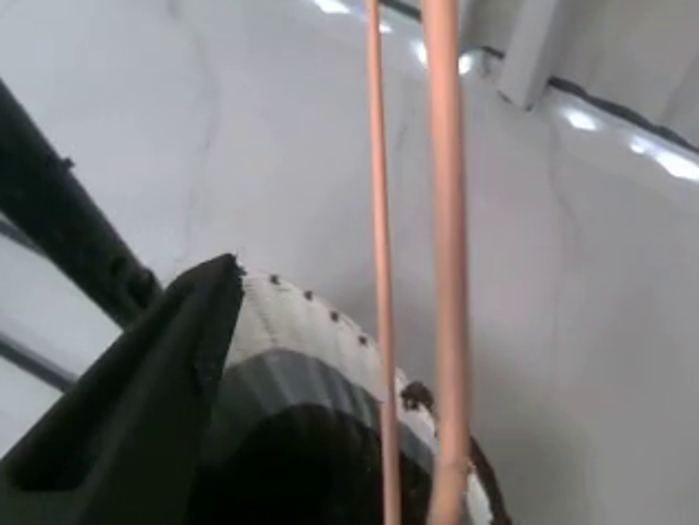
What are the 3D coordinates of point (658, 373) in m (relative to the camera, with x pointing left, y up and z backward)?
(-0.495, -0.179, -1.089)

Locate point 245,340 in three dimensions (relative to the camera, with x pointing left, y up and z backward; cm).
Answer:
(10.6, -8.3, -77.3)

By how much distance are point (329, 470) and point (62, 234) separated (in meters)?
0.632

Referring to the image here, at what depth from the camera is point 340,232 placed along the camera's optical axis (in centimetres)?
118.5

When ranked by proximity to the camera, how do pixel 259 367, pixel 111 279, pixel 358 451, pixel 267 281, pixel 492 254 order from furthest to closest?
1. pixel 492 254
2. pixel 358 451
3. pixel 259 367
4. pixel 267 281
5. pixel 111 279

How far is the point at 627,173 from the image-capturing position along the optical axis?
4.004ft

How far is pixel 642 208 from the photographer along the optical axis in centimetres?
119.8

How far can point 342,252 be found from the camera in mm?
1171

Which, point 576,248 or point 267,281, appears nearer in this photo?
point 267,281

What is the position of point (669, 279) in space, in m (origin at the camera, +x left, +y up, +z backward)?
(-0.540, -0.027, -1.149)

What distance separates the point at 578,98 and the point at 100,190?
0.824m

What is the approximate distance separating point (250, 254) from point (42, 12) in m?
0.595

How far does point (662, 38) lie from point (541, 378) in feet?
1.849

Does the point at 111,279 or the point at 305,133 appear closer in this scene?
the point at 111,279

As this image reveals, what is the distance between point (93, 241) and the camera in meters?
0.525

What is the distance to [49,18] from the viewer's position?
1.343 m

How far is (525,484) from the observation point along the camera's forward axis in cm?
104.1

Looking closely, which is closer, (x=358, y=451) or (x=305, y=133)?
(x=358, y=451)

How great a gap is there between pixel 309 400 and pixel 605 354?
1.637ft

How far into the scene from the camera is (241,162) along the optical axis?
123.6 cm

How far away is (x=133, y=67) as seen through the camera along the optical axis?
1.305m

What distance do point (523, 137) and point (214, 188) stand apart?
0.533m

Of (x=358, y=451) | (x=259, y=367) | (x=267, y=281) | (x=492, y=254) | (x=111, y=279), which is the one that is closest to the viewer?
(x=111, y=279)
